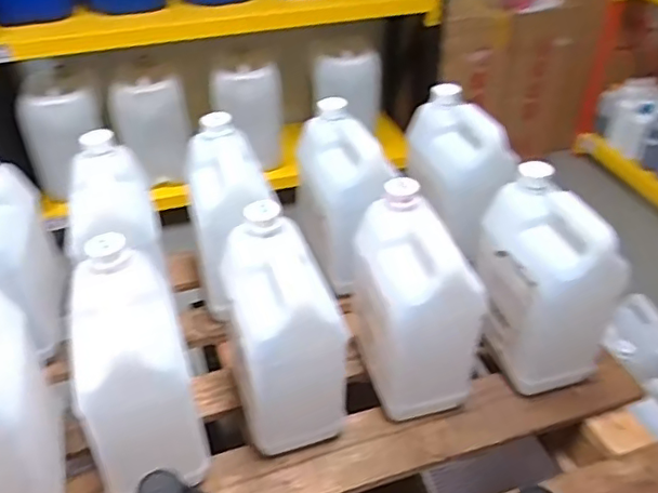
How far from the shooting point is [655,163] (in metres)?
2.513

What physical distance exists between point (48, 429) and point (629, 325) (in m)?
1.436

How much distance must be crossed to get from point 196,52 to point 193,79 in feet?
0.349

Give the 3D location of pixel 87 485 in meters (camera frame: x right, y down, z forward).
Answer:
(-0.316, 0.313, 0.813)

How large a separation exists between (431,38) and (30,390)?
1.961 meters

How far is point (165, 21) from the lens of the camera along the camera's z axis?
6.952 ft

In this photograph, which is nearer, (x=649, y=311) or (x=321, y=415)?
(x=321, y=415)

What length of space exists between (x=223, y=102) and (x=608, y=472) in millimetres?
1786

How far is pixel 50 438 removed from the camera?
0.788m

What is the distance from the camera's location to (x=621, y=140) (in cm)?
263.1

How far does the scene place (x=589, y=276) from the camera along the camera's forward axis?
0.784 m

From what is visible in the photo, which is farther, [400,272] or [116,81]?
[116,81]

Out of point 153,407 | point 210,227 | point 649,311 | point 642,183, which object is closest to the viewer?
point 153,407

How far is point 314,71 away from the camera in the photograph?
2.399 m

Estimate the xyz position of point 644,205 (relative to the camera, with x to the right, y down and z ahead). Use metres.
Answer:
(1.328, -0.171, 2.614)

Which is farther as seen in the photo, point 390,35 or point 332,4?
point 390,35

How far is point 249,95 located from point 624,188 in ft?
5.396

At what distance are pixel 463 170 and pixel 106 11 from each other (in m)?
1.494

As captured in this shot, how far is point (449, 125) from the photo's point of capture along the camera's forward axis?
1056mm

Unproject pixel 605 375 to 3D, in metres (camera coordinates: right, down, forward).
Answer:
(0.425, 0.199, 0.961)

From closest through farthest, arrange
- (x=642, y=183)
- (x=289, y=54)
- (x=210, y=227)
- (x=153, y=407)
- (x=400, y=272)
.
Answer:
(x=153, y=407) → (x=400, y=272) → (x=210, y=227) → (x=289, y=54) → (x=642, y=183)

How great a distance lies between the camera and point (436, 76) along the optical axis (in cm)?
238.7

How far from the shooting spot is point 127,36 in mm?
2088
